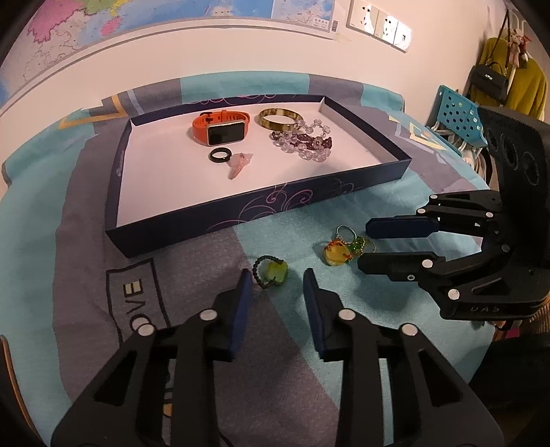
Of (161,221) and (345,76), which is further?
(345,76)

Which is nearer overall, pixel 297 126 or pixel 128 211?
pixel 128 211

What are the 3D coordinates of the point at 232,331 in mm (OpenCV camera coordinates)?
(-16, 41, 71)

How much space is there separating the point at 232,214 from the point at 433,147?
1.453ft

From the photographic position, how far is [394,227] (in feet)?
0.489

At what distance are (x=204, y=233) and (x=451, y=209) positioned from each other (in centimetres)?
19.0

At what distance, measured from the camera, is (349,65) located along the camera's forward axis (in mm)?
384

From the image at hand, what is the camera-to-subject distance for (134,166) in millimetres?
181

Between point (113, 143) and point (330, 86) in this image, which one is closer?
point (113, 143)

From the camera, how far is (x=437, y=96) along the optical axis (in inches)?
22.75

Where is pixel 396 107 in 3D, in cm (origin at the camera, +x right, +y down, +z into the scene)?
(37.0, -35.4, 50.6)

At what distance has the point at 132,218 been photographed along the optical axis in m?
0.141

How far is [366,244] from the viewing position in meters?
0.160

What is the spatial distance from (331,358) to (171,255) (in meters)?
0.118

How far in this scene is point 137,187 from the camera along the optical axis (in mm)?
162

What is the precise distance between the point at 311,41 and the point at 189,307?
18.97 inches

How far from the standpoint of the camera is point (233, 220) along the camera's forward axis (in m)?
0.147

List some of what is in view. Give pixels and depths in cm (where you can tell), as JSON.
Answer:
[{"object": "bangle", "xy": [278, 118]}, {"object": "black ring", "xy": [220, 156]}, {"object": "green-stone ring", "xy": [271, 271]}, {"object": "yellow stone", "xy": [339, 252], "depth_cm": 14.2}, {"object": "blue perforated chair", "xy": [457, 116]}, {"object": "orange watch", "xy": [220, 130], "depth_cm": 20.2}]
